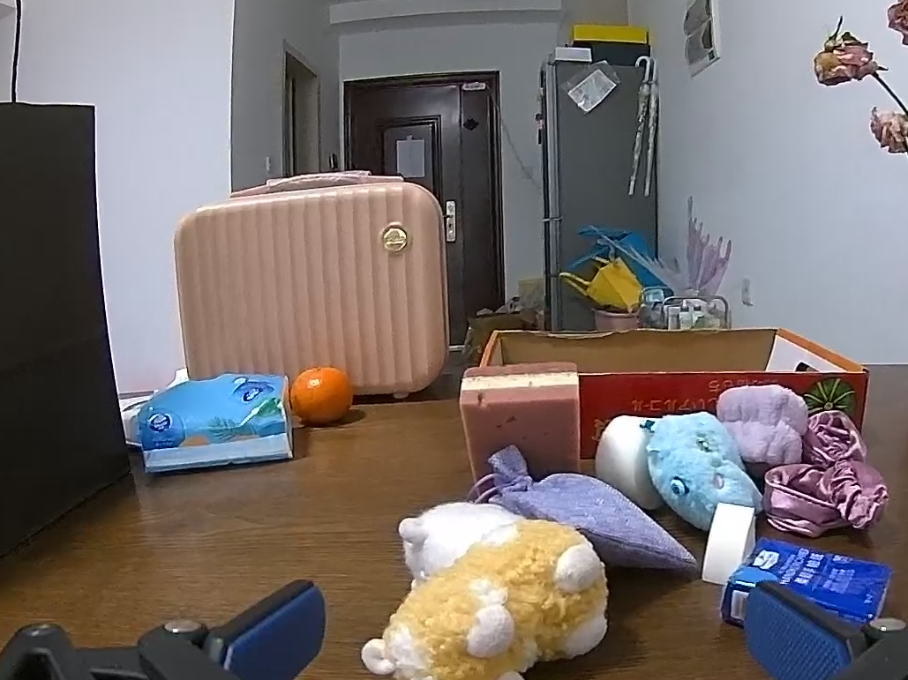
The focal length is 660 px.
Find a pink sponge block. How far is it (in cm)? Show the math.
Location: (523, 408)
Edge pixels: (463, 422), (579, 419)
Apparent size = sqrt((579 - 463)^2 + (422 - 419)^2) = 116 px
True size: about 6.8 cm
Distance = focal length * true size / apparent size = 660 * 6.8 / 116 = 38.7 cm
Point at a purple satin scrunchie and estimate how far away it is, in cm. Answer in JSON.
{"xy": [828, 483], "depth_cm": 39.7}
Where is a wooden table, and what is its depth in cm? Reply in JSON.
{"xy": [100, 541], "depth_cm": 38.2}
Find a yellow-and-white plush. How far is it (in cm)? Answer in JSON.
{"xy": [497, 620], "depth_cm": 23.2}
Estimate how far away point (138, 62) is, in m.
2.272
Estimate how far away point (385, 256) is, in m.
0.659
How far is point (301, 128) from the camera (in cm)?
371.7
